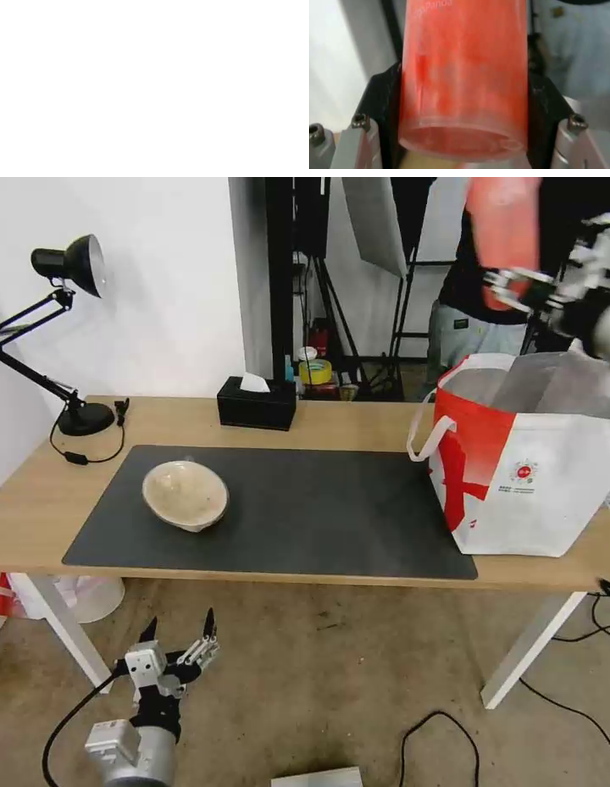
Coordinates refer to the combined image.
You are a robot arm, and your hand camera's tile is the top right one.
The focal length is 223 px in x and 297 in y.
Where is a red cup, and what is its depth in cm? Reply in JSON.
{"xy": [465, 38], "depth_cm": 9.1}
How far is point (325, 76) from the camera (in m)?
0.823
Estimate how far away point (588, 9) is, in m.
0.843
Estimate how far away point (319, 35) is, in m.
0.761
